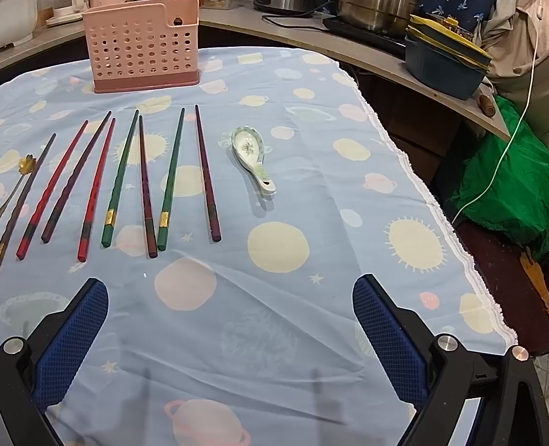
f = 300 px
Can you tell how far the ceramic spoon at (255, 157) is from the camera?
Somewhere near 32.7 centimetres.
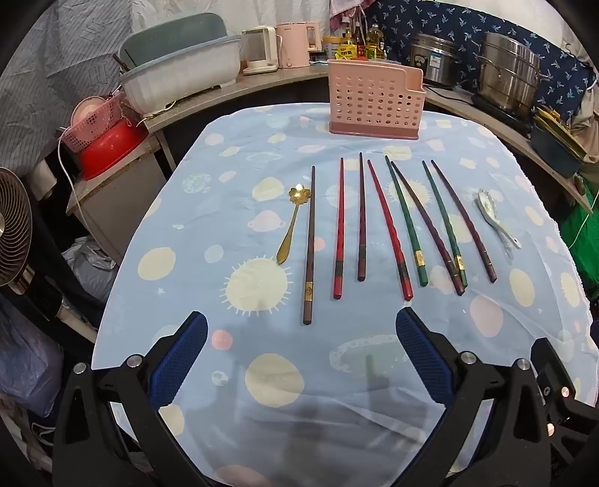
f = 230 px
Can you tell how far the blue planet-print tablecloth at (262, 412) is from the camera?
Somewhere near 14.5 centimetres.
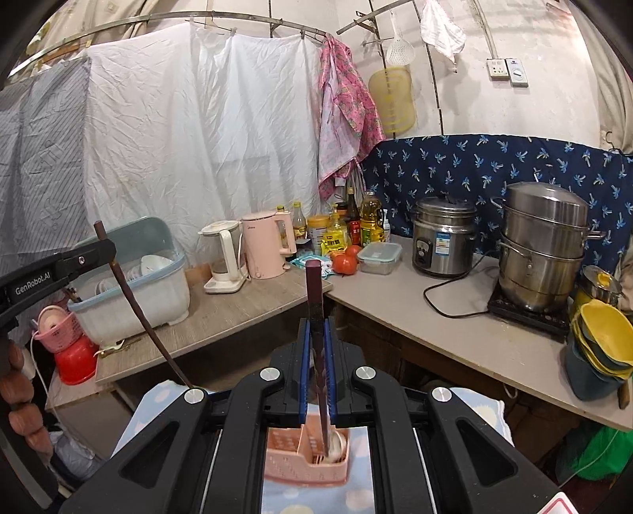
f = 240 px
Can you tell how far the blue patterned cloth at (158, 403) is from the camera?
Somewhere near 40.7 centimetres.
